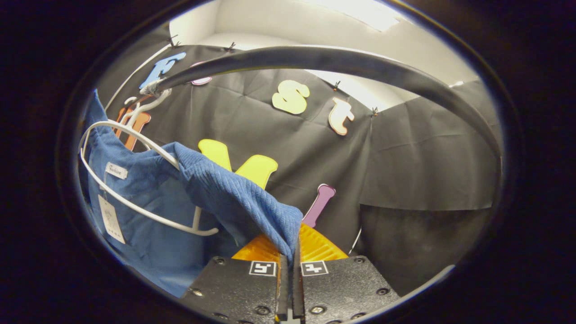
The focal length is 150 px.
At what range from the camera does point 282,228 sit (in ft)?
0.34

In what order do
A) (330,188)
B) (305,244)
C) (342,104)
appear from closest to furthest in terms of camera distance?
(305,244), (330,188), (342,104)

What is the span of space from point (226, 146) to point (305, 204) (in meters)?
0.45

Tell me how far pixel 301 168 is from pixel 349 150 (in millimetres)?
350

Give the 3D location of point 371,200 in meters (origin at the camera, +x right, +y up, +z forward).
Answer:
(0.437, -0.213, 0.653)

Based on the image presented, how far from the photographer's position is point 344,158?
30.22 inches

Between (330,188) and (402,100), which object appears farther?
(402,100)

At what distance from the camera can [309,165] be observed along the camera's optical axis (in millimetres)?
675

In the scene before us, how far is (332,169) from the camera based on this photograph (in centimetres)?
72.4

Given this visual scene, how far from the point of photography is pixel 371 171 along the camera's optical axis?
75.4 cm

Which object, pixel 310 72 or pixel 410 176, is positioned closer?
pixel 410 176

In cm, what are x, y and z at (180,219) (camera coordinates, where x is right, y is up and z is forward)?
(-13.5, -7.6, 13.0)

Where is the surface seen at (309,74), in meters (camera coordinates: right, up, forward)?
(0.135, 0.684, 0.776)

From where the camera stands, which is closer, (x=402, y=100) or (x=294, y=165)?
(x=294, y=165)

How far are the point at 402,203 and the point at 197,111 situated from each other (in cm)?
98.5

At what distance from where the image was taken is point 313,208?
2.183ft

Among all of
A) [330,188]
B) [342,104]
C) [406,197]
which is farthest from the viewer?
[342,104]

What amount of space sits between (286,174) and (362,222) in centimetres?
55.9

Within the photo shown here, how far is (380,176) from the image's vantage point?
0.66m

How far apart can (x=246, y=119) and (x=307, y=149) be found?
1.036 feet

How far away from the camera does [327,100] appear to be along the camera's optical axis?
0.79m

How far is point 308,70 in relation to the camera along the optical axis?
0.79m

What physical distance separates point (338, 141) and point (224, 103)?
63.1 cm
